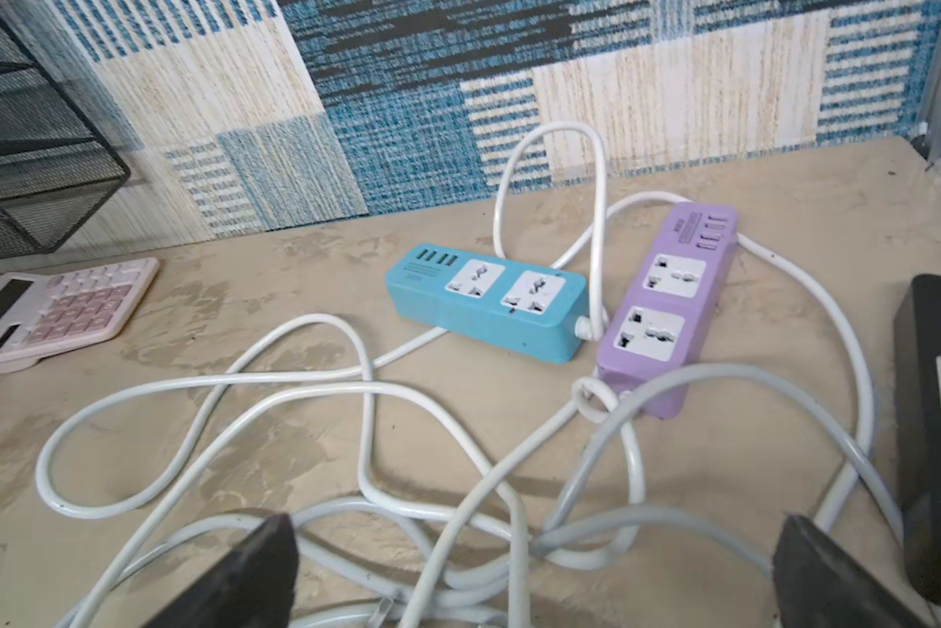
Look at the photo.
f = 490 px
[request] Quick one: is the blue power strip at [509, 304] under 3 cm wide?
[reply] no
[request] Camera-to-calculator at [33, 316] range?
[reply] 47.4 cm
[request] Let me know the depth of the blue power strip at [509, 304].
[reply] 32.6 cm
